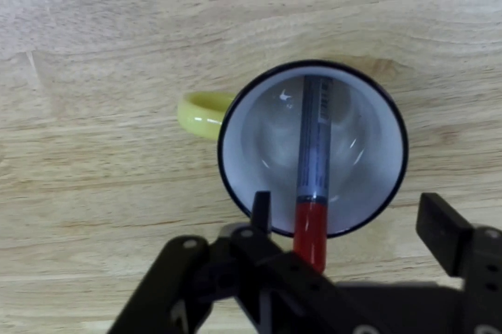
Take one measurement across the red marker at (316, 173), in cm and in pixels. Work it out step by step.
Real size ≈ 1.7 cm
Edges: (298, 173), (328, 174)
Size in pixels = √((328 − 298)² + (174 − 173)²) = 30 px
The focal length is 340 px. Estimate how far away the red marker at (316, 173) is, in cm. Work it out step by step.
Distance from the camera = focal length × real size ÷ size in pixels = 340 × 1.7 ÷ 30 = 19.3 cm
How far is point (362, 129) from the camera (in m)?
0.22
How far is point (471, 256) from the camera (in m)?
0.10
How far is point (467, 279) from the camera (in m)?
0.09
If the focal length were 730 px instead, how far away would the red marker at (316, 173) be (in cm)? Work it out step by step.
Distance from the camera = focal length × real size ÷ size in pixels = 730 × 1.7 ÷ 30 = 41.4 cm
